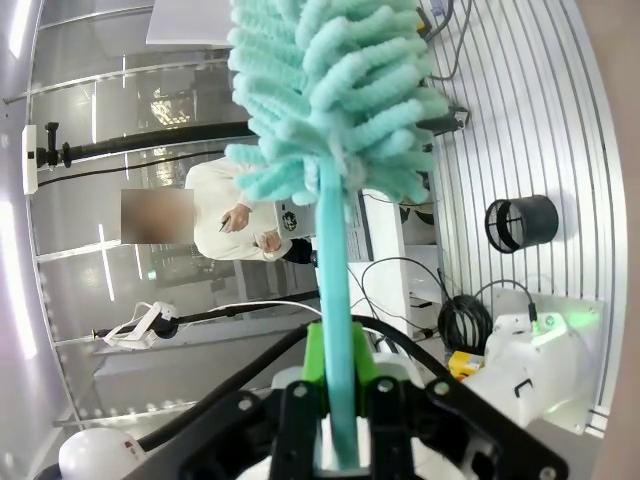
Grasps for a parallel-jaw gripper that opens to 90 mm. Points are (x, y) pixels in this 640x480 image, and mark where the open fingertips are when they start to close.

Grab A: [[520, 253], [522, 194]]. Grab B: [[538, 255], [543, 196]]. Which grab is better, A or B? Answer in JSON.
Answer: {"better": "A", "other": "slips"}

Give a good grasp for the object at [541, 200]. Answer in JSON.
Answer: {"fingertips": [[512, 195], [522, 253]]}

